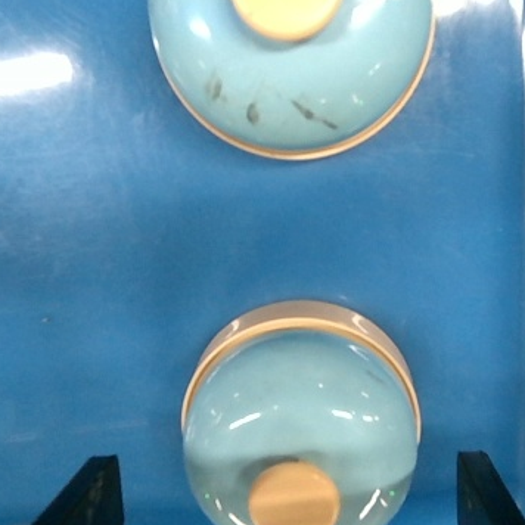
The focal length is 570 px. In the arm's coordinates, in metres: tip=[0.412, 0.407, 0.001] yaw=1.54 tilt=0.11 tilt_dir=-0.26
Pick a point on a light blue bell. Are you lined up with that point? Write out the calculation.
Light blue bell: at (300, 416)
Where the gripper would land: (288, 463)
Error right in the picture ≈ 0.006 m
Error up in the picture ≈ 0.032 m
Picture right, in the arm's axes = (cos(yaw), sin(yaw)) = (cos(1.54), sin(1.54)) = (0.031, 1.000)
Picture up, in the arm's axes = (-sin(yaw), cos(yaw)) = (-1.000, 0.031)
Move = error right · picture right + error up · picture up = 0.006 · (0.031, 1.000) + 0.032 · (-1.000, 0.031) = (-0.032, 0.007) m
New position = tip + move = (0.412, 0.407) + (-0.032, 0.007) = (0.380, 0.414) m
Length of the move = √((-0.032)² + 0.007²) = 0.033 m
Lined up (within 0.02 m)? 0.033 ≥ 0.02, so no
